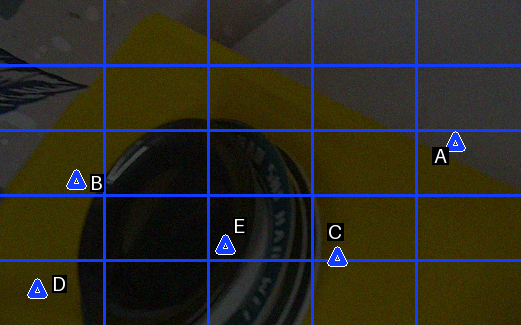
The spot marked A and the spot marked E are 17 cm apart.
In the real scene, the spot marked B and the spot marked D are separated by 8 cm, point to point.
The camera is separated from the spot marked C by 31 cm.
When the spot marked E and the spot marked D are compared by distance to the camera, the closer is the spot marked E.
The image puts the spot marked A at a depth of 30 cm.
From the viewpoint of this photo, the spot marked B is 38 cm away.
